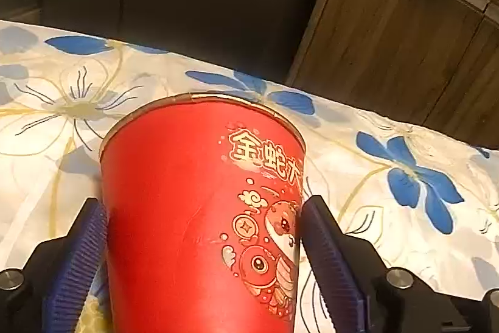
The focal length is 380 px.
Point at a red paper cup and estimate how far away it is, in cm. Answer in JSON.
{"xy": [201, 176], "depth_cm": 11.2}
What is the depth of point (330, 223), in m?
0.098
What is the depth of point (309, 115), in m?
0.255
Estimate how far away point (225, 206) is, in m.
0.105
